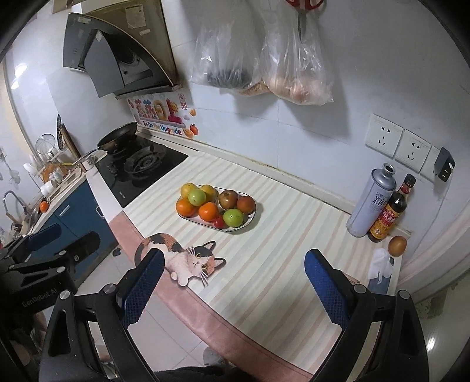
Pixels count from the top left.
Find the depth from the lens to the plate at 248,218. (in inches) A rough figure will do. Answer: 21
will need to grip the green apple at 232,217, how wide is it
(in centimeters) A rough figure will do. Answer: 6
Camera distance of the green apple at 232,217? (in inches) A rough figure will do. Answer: 20
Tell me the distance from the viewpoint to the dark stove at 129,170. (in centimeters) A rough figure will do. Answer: 79
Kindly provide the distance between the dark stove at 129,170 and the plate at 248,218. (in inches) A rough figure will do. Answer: 25
